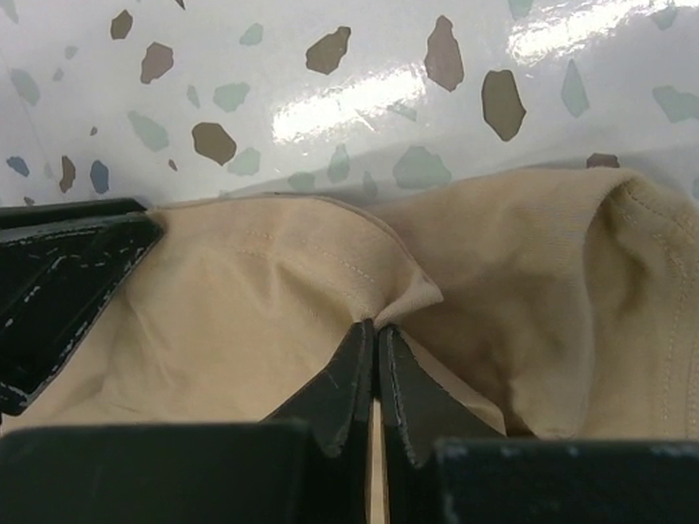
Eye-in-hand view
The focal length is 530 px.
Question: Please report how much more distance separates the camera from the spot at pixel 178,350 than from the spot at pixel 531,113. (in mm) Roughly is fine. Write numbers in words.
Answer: Seventy-eight millimetres.

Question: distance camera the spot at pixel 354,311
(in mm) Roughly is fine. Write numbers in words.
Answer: One hundred fifty-six millimetres.

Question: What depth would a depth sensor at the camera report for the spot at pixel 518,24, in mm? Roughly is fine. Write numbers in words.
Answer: One hundred forty-eight millimetres.

